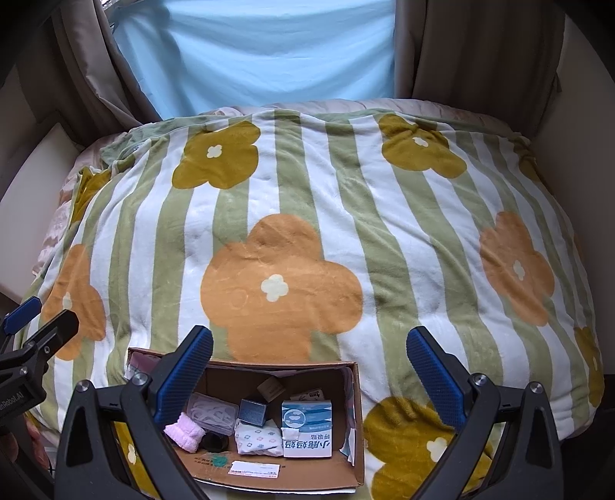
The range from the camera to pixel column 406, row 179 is 480 mm.
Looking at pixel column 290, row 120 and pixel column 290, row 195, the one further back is pixel column 290, row 120.
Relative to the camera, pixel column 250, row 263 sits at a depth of 420 mm.
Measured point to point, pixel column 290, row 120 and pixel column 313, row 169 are 213 mm apart.
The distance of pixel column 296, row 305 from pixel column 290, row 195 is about 235 mm.
